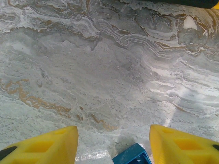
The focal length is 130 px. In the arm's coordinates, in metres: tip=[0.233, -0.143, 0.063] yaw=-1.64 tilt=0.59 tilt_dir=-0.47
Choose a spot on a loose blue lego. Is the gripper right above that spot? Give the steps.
Loose blue lego: at (132, 156)
Going straight down, the gripper lands at: (101, 119)
Offset right in the image ≈ 0.026 m
Offset up in the image ≈ -0.032 m
Image right, in the arm's axes = (cos(yaw), sin(yaw)) = (cos(-1.64), sin(-1.64)) = (-0.069, -0.998)
Image up, in the arm's axes = (-sin(yaw), cos(yaw)) = (0.998, -0.069)
Move = offset right × image right + offset up × image up = 0.026 × (-0.069, -0.998) + (-0.032) × (0.998, -0.069) = (-0.034, -0.024) m
Target = tip + move = (0.233, -0.143) + (-0.034, -0.024) = (0.199, -0.167) m
Distance to move = √((-0.034)² + (-0.024)²) = 0.042 m
Lined up (within 0.02 m)? 0.042 ≥ 0.02, so no
